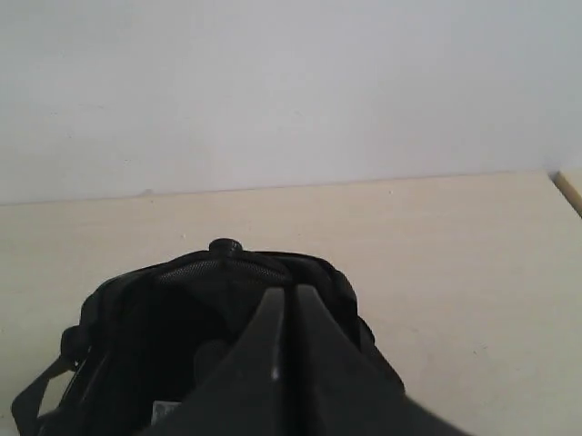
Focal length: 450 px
Q1. Point (549,222) — depth?
A1. 23.1 inches.

Q2. Depth comparison between point (316,328) and point (466,196): which is farther?
A2. Point (466,196).

Q3. What distance separates point (132,110) from the camera?
A3. 23.0 inches.

Q4. Who's closer to the camera, point (432,378) or point (363,260)?
A4. Point (432,378).

Q5. Let me know the depth of point (263,311).
A5. 3.9 inches.

